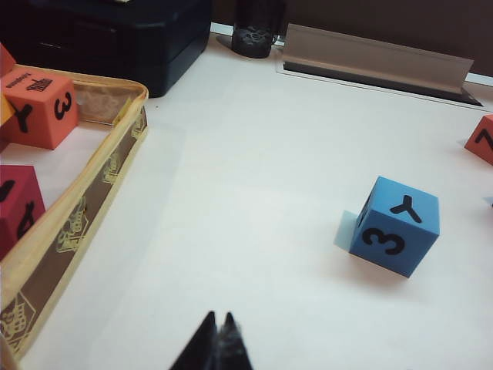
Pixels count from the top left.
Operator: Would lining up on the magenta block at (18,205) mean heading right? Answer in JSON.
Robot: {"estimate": false}
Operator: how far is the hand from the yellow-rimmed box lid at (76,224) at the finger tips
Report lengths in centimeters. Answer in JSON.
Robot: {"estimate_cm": 17.9}
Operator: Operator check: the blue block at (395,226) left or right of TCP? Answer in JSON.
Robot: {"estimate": "right"}
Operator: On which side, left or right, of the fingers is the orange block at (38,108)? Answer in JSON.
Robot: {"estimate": "left"}
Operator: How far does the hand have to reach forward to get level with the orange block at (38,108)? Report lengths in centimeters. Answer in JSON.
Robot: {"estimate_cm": 22.9}
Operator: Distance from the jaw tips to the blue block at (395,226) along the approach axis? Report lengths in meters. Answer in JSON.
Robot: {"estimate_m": 0.150}
